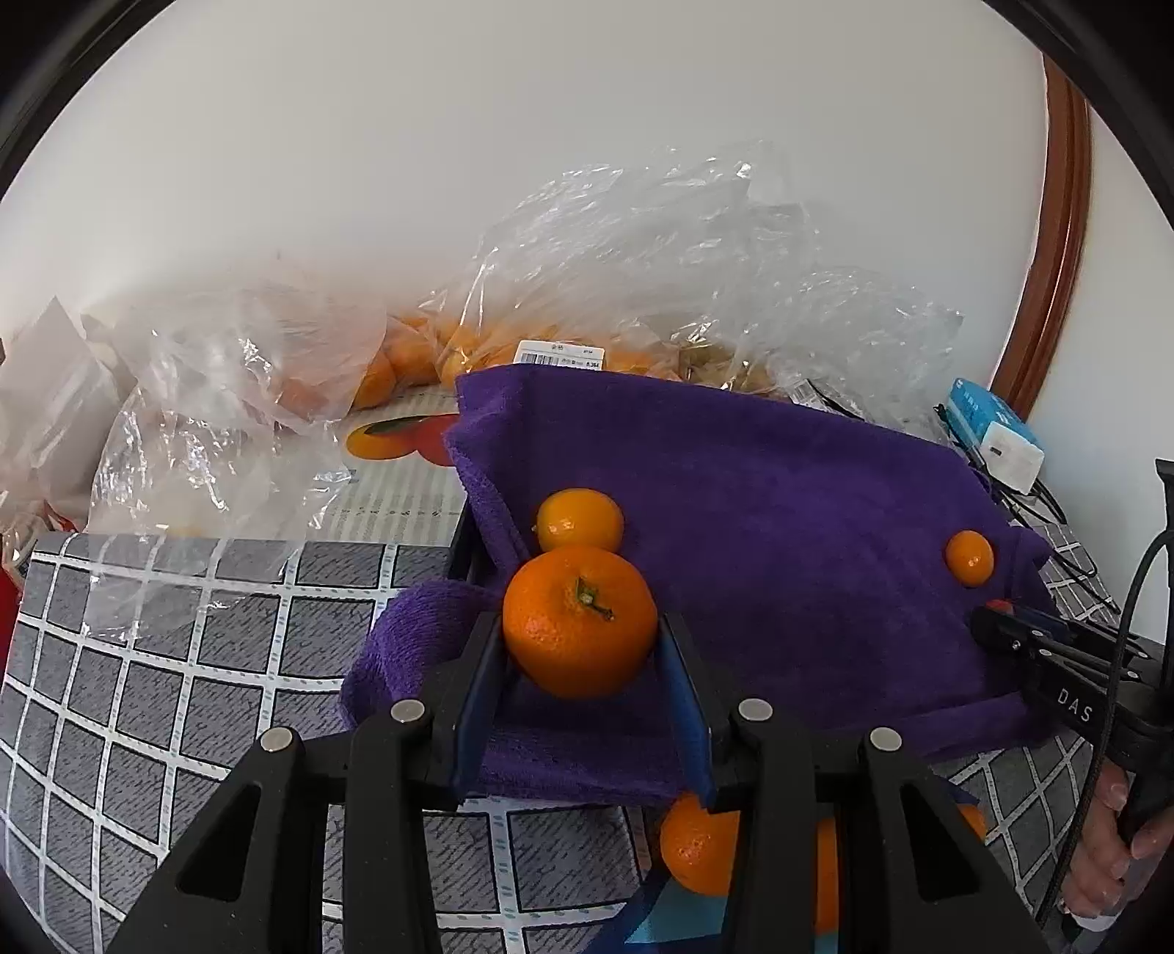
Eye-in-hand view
[INFO] breadth of the bigger mandarin at (579,629): 4 cm
